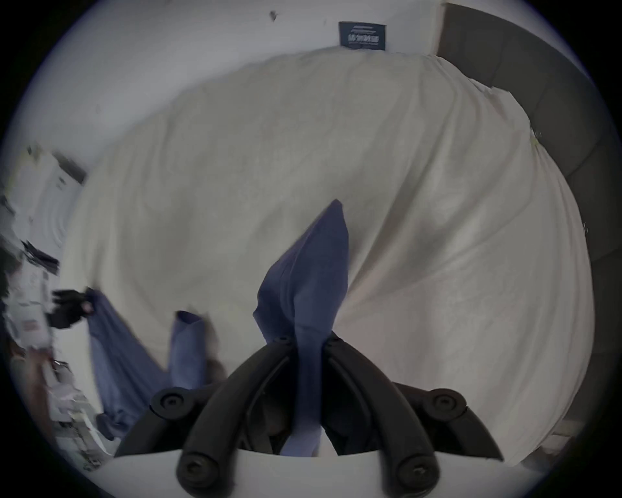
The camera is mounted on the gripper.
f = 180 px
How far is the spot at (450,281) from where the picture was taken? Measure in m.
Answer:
0.131m
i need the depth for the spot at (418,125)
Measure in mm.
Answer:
172mm
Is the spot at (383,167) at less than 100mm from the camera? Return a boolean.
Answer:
false
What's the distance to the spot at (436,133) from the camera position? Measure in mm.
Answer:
164mm
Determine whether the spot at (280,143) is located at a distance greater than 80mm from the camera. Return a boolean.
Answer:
true
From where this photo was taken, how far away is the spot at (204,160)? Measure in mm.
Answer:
205mm
